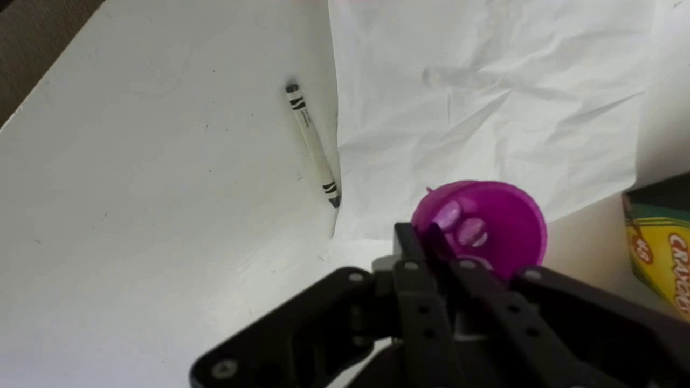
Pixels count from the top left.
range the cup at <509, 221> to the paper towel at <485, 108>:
98 millimetres
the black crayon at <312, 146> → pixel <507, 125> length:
129 millimetres
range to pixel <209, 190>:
280 millimetres
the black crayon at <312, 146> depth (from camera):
265 millimetres
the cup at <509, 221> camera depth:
185 millimetres
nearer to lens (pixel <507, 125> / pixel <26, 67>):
pixel <507, 125>
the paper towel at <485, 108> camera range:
254 millimetres
